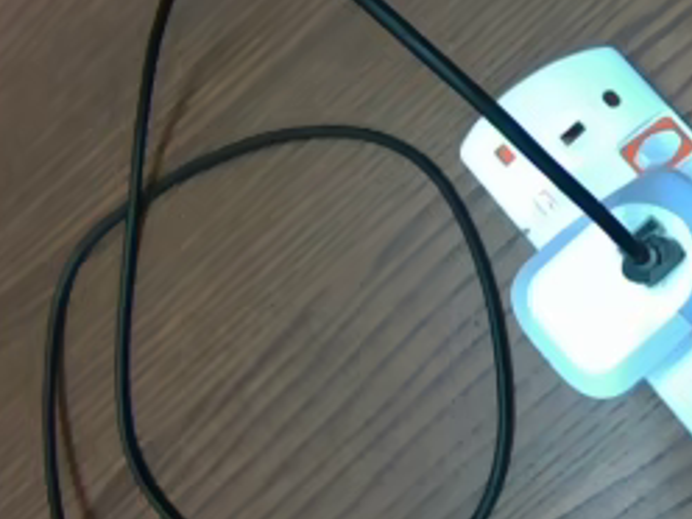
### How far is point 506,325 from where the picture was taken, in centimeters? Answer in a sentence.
That's 32.9cm.

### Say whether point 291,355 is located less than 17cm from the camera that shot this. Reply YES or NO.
NO.

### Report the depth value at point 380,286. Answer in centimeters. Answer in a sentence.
The camera is 35.4cm from point 380,286.

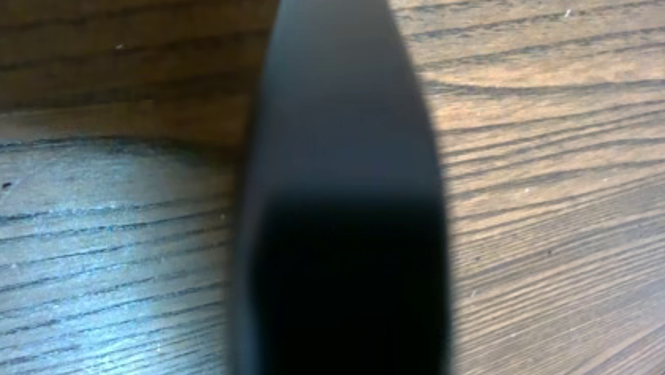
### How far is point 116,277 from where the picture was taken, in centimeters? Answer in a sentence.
That's 11.0cm.

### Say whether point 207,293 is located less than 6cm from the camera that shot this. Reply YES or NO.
NO.

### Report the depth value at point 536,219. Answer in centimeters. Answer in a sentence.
The camera is 17.3cm from point 536,219.

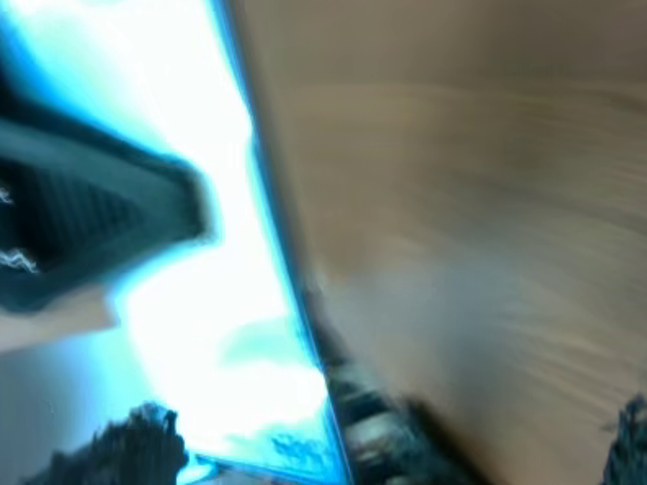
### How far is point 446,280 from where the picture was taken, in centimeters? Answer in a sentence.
That's 51.4cm.

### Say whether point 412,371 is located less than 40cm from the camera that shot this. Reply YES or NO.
NO.

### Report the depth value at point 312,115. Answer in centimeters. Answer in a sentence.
The camera is 86.0cm from point 312,115.

